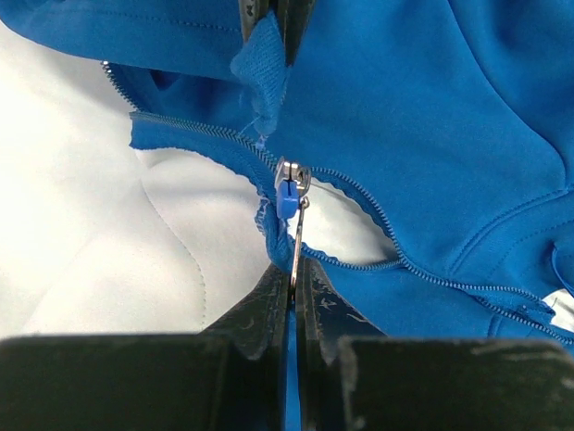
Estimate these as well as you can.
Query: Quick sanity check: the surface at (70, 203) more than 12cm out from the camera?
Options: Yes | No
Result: Yes
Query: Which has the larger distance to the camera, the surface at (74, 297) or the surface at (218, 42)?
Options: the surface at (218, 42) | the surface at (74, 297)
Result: the surface at (74, 297)
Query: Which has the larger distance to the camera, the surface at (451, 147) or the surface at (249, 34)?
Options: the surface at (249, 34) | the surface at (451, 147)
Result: the surface at (451, 147)
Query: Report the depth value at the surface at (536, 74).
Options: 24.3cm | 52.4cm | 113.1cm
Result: 24.3cm
